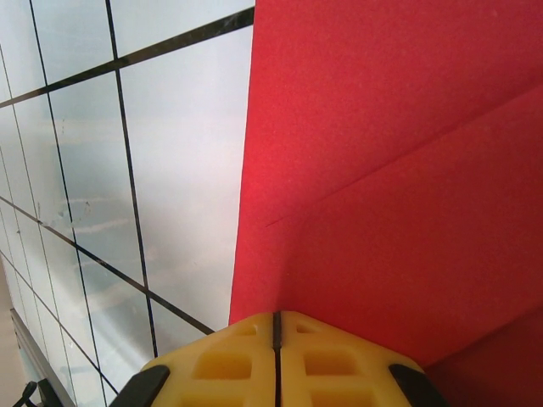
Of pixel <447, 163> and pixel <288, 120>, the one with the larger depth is pixel <288, 120>.
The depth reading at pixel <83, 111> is 16.7 centimetres.
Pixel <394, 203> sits 6.3 centimetres from the camera.
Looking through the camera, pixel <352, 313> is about 7.5 centimetres away.
